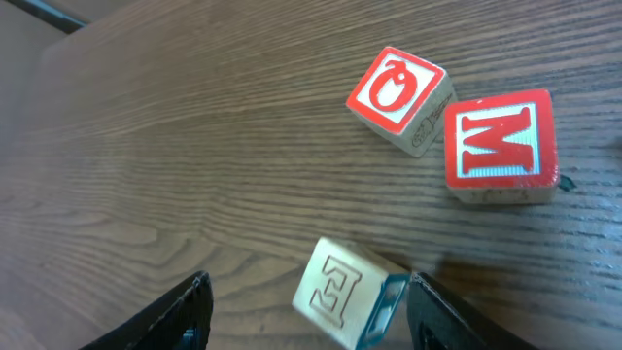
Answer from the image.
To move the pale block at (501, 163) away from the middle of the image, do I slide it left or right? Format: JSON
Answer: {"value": "right"}
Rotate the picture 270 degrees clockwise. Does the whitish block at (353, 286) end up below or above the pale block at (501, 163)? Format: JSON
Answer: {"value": "below"}
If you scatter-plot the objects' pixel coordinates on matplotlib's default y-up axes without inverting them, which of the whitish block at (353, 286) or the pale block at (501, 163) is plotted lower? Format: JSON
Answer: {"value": "the pale block"}
